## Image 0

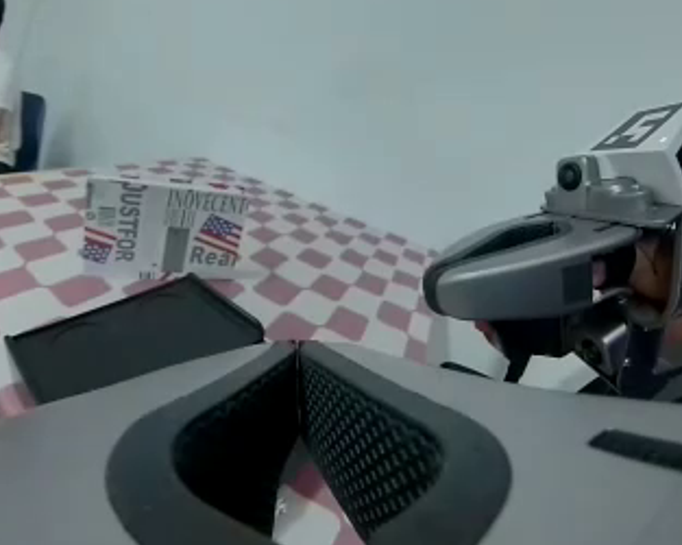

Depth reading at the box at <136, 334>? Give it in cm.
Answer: around 32.1 cm
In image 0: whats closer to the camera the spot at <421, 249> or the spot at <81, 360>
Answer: the spot at <81, 360>
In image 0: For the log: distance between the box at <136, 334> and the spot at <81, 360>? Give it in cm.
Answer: around 6.5 cm
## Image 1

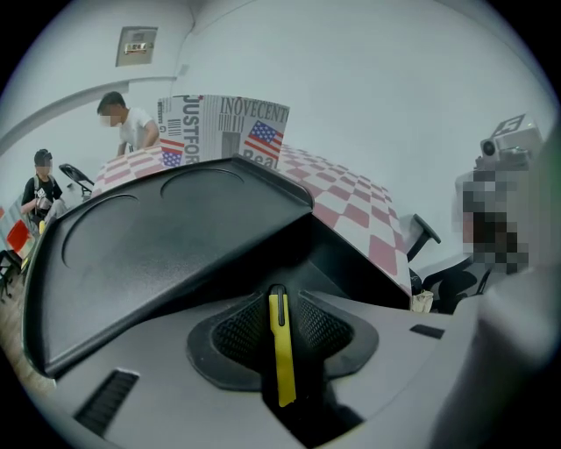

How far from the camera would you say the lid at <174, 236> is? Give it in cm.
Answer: around 7.2 cm
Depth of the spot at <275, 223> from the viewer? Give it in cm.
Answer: around 10.2 cm
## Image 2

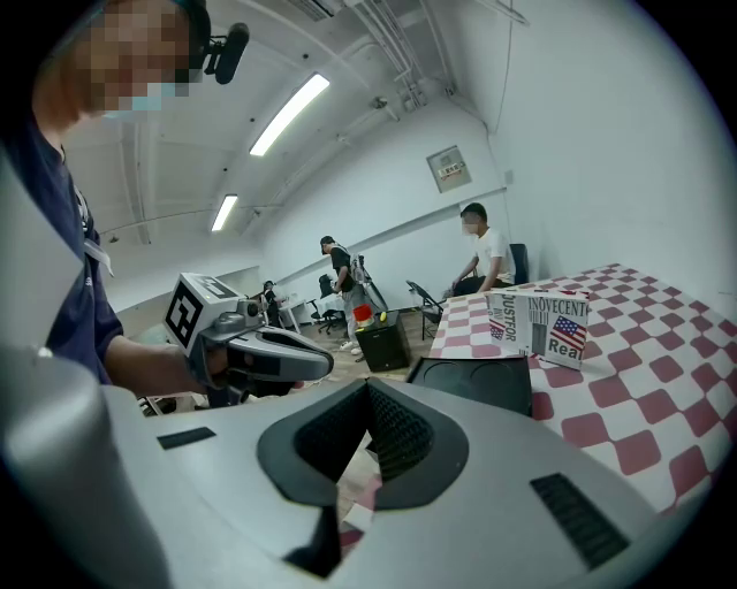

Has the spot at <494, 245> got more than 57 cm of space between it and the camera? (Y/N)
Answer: Y
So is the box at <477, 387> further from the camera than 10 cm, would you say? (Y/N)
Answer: Y
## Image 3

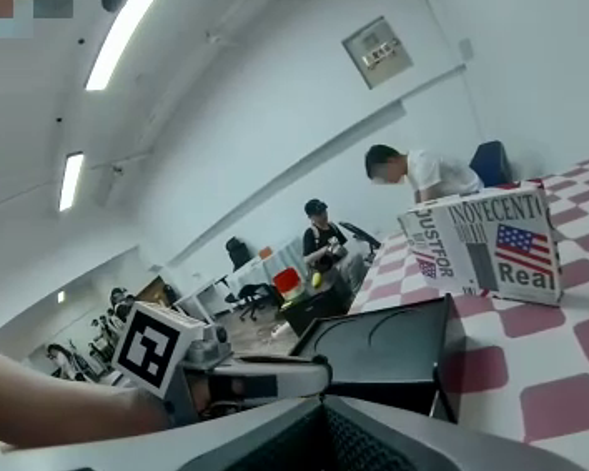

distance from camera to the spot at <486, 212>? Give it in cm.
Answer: around 27.4 cm
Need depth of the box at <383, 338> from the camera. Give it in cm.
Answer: around 29.6 cm
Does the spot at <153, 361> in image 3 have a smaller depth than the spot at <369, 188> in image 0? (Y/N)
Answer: Y
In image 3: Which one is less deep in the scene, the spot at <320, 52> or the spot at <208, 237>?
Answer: the spot at <320, 52>
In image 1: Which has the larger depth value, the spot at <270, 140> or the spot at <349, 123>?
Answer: the spot at <349, 123>
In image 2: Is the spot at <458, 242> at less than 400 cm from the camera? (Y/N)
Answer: Y
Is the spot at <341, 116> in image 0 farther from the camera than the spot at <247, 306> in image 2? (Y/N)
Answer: Y
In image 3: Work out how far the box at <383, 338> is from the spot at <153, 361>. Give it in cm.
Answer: around 26.4 cm
